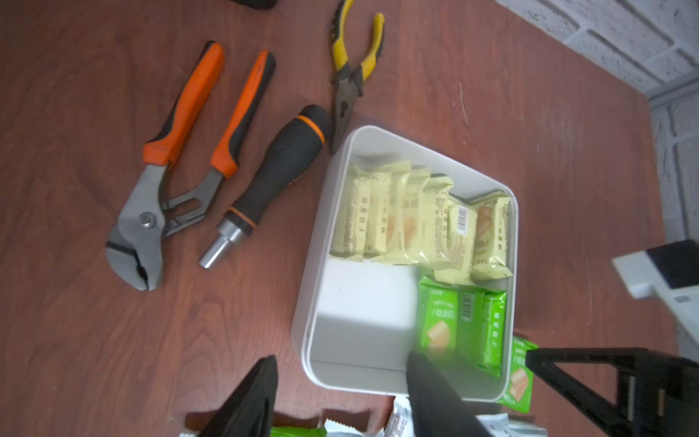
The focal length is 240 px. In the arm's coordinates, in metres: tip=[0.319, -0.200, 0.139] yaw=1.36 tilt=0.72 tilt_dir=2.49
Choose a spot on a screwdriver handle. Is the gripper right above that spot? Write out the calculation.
Screwdriver handle: pixel (271, 174)
Where the gripper would land: (305, 321)
Gap right in the image ≈ -0.026 m
Gap up in the image ≈ 0.101 m
Image right, in the arm's axes = (cos(yaw), sin(yaw)) = (cos(1.36), sin(1.36)) = (0.209, 0.978)
Image up, in the arm's axes = (-sin(yaw), cos(yaw)) = (-0.978, 0.209)
Move = gap right × image right + gap up × image up = -0.026 × (0.209, 0.978) + 0.101 × (-0.978, 0.209) = (-0.104, -0.004) m
Target = tip + move = (0.319, -0.200) + (-0.104, -0.004) = (0.215, -0.204) m
Length of the move = √((-0.104)² + (-0.004)²) = 0.104 m
Lined up (within 0.02 m)? 0.104 ≥ 0.02, so no
